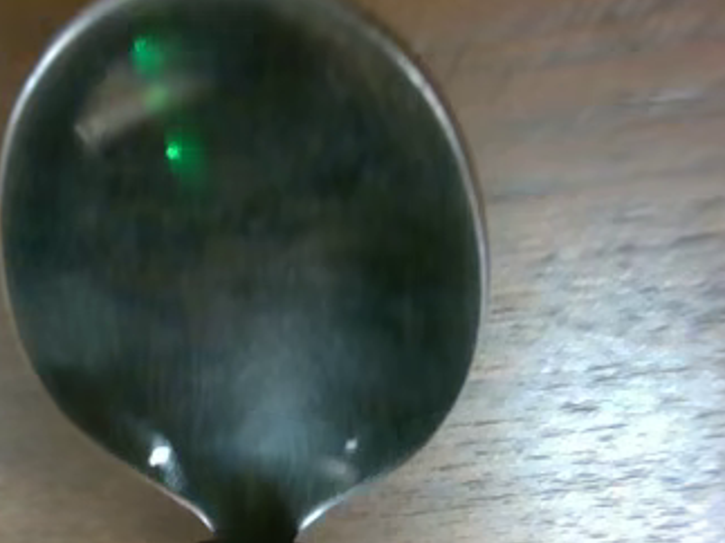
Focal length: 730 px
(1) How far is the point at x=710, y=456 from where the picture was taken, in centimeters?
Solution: Looks like 9.5 centimeters.
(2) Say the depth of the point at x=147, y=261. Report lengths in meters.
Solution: Roughly 0.069 meters from the viewpoint.
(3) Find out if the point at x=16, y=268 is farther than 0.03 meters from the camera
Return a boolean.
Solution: true
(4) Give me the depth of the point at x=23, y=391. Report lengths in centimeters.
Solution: That's 8.2 centimeters.
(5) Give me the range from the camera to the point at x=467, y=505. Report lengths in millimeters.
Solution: 96 millimeters.
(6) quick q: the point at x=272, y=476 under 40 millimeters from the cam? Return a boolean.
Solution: false
